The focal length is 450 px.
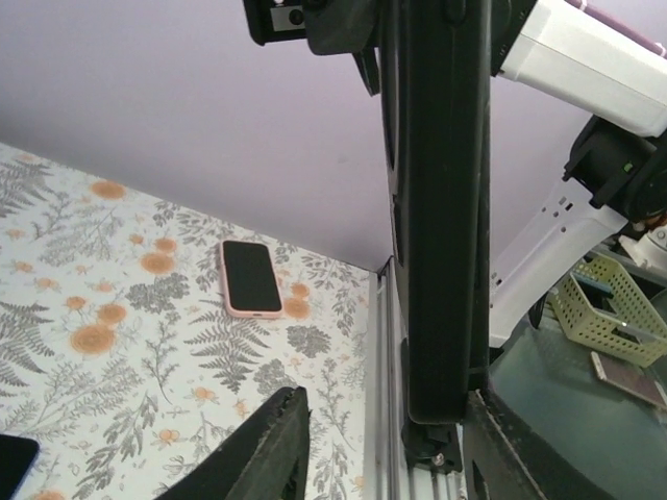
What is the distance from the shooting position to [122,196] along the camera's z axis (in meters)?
0.715

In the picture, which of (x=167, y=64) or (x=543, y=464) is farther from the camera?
(x=167, y=64)

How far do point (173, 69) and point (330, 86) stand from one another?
234mm

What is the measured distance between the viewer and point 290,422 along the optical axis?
3.10 inches

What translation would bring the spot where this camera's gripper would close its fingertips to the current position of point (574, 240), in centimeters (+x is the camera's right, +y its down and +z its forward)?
(22.3, -4.4, 32.1)

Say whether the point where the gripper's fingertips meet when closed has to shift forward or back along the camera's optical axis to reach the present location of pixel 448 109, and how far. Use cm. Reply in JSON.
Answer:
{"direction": "back", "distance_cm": 2.1}

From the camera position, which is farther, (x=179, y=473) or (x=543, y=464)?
(x=179, y=473)

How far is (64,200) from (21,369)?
28.6 cm

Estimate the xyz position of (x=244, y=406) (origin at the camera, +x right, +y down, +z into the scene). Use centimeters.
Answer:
(-9.6, 17.2, 50.5)

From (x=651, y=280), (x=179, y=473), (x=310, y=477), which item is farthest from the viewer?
(x=651, y=280)

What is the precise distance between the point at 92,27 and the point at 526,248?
2.181ft

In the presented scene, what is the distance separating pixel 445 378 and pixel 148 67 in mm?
736

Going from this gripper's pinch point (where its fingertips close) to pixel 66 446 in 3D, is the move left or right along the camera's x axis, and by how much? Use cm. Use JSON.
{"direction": "left", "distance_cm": 24.4}

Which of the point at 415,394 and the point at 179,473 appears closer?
the point at 415,394

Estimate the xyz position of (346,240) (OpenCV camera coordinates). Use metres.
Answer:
(0.026, -0.018, 0.833)

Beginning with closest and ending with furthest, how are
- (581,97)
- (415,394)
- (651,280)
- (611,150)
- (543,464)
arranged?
(543,464), (415,394), (581,97), (611,150), (651,280)

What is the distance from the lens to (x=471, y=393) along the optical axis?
85mm

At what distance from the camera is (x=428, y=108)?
0.074m

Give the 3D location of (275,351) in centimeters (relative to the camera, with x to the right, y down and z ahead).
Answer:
(-7.1, 12.8, 58.0)

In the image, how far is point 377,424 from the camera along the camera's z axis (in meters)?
0.544

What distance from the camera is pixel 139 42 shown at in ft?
2.220

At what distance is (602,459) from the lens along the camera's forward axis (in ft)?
2.014

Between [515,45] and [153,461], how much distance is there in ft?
1.494

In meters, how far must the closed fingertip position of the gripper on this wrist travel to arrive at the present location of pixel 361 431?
0.471

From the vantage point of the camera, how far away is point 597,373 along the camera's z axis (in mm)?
764

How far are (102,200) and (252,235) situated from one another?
0.723ft

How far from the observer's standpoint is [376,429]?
539 mm
